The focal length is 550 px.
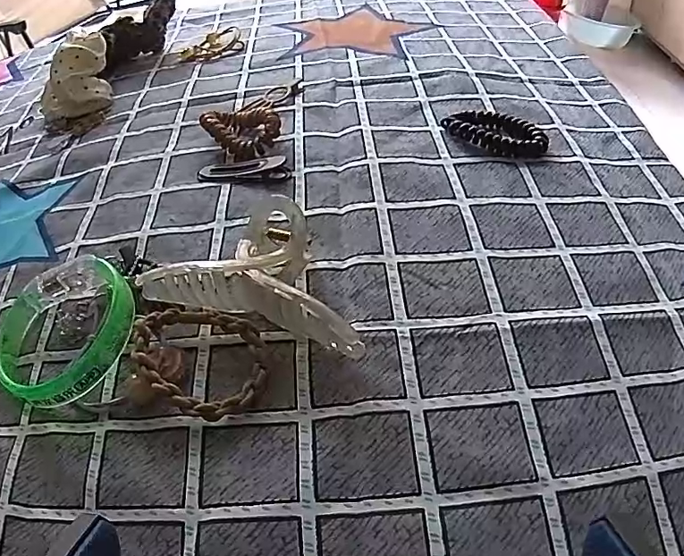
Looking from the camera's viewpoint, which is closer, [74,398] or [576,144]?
[74,398]

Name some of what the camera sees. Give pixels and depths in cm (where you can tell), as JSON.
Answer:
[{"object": "braided band", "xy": [198, 366]}, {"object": "dotted scrunchie", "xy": [78, 88], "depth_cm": 39.3}, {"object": "black coil hair tie", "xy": [494, 134]}]

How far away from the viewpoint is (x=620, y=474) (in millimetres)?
175

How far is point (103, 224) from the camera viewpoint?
0.298 m

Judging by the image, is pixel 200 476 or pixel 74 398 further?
pixel 74 398

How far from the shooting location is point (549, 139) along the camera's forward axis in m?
0.311

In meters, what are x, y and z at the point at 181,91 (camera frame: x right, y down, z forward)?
(-0.126, -0.151, 0.407)

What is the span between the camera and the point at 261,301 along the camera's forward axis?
0.731 ft

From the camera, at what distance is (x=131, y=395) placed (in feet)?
0.675

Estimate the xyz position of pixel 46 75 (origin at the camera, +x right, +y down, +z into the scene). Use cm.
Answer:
(-31.8, -23.3, 51.2)

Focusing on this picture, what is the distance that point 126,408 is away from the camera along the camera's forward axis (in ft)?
0.692

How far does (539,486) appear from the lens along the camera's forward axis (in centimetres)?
17.5

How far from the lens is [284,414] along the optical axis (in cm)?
20.4

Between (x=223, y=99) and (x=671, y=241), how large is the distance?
12.28 inches

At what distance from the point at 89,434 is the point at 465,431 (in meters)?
0.151

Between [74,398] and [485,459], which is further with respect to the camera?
[74,398]

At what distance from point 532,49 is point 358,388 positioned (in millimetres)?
368

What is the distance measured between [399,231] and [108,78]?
1.138ft
